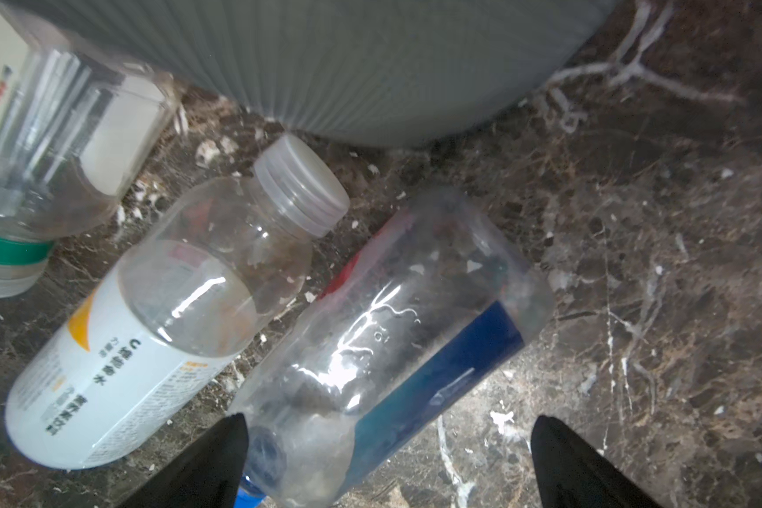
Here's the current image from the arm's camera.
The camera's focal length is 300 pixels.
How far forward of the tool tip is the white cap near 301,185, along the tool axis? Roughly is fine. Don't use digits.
Two inches.
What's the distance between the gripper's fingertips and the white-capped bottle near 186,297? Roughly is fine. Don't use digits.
Four inches.
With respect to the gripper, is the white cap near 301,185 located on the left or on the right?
Left.
